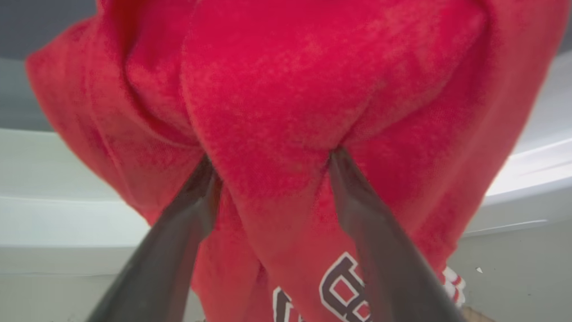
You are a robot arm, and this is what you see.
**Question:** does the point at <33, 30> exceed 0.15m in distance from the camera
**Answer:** no

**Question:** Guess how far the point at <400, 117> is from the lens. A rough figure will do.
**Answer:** 0.09m

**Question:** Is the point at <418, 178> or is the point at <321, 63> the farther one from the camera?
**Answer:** the point at <418, 178>

